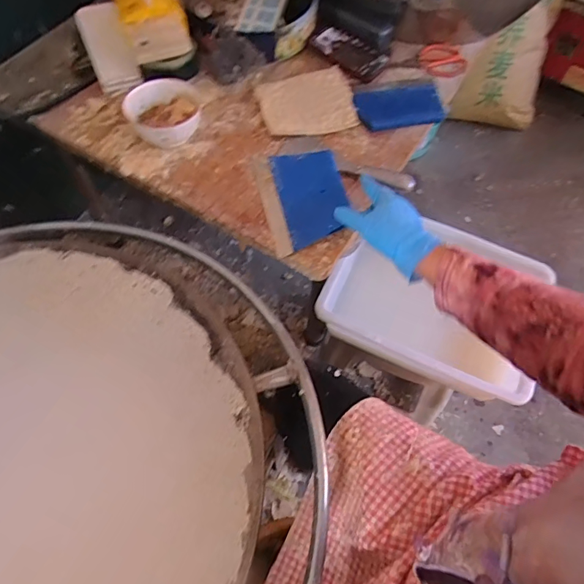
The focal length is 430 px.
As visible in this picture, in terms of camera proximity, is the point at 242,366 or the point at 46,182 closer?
the point at 242,366

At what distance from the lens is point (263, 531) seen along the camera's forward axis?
724 mm

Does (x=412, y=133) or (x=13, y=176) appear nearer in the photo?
(x=412, y=133)

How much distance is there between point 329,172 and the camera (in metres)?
0.669

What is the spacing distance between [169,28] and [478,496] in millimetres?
829

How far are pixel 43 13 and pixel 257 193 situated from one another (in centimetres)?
78.6

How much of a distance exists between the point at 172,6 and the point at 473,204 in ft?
3.473

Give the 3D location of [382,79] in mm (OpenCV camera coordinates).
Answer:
(174, -407, 826)

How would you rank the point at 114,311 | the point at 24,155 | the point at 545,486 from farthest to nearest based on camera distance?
1. the point at 24,155
2. the point at 114,311
3. the point at 545,486

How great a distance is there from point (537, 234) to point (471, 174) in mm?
333

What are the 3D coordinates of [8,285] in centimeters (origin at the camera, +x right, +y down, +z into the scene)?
(-37.3, -0.8, 56.8)

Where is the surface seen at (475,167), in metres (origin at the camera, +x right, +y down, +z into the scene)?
(0.639, -0.434, 1.502)

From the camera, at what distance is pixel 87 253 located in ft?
1.907

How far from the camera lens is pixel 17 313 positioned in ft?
1.855

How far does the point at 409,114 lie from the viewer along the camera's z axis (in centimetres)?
75.0

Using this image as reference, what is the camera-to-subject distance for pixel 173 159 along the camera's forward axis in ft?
2.320

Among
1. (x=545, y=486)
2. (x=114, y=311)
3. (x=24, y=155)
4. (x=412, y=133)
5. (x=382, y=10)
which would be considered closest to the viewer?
(x=545, y=486)

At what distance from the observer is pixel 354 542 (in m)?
0.515

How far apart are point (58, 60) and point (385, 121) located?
0.713 metres

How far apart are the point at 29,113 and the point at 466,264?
0.805 metres

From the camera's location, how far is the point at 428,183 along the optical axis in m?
1.437

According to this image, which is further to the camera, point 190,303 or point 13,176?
point 13,176

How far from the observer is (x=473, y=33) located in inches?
36.59
